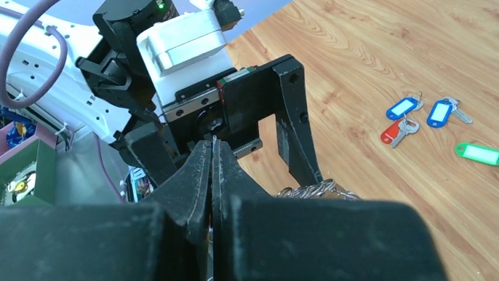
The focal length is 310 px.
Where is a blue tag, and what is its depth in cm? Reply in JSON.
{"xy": [404, 105], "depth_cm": 47.2}
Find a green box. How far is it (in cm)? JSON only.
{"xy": [38, 153], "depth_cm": 77.0}
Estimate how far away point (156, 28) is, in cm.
17.6
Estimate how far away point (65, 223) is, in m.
0.03
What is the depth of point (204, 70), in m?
0.22
